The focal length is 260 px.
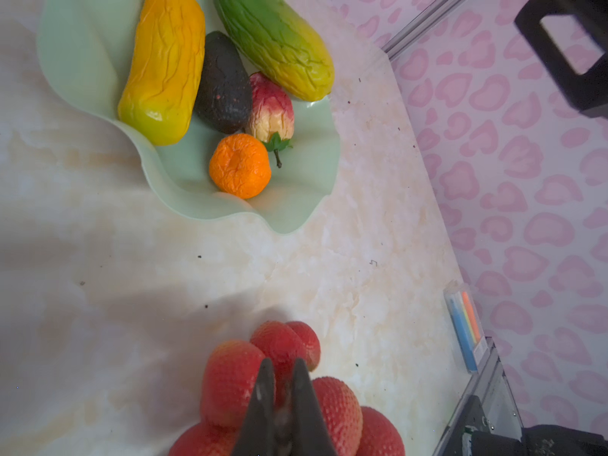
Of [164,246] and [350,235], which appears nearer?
[164,246]

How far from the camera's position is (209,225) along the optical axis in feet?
0.67

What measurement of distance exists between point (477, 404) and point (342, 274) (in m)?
0.36

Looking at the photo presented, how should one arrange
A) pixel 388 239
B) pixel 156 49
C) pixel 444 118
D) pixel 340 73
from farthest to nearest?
pixel 444 118, pixel 340 73, pixel 388 239, pixel 156 49

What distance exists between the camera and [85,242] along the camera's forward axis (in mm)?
144

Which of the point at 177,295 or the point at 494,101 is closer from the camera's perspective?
the point at 177,295

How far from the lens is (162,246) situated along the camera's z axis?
0.572 feet

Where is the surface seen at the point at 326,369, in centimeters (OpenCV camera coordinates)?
(2.1, 12.9, 25.2)

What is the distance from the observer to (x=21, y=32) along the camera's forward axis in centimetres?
14.8

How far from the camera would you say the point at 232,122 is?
7.86 inches

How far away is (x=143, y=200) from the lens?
6.83 inches

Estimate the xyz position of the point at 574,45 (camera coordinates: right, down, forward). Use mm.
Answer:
(503, -320, 523)

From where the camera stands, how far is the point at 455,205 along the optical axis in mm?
671

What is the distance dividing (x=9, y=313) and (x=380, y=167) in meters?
0.48

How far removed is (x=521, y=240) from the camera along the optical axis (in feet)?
1.95

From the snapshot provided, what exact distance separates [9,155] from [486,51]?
2.681ft

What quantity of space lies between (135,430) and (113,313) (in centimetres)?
6.4

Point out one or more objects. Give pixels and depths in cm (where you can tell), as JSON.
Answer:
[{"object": "strawberry", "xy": [277, 344]}, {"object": "dark avocado", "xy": [223, 83], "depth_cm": 19.1}]
